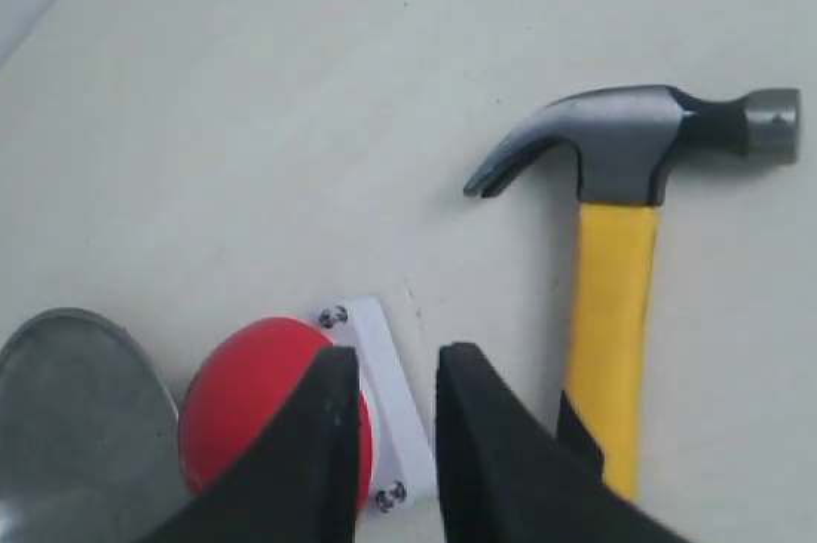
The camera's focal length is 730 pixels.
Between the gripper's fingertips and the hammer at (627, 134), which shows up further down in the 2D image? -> The gripper's fingertips.
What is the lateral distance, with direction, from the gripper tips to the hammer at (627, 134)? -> Right by 7.7 centimetres.
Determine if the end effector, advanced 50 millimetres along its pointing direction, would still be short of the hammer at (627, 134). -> Yes.
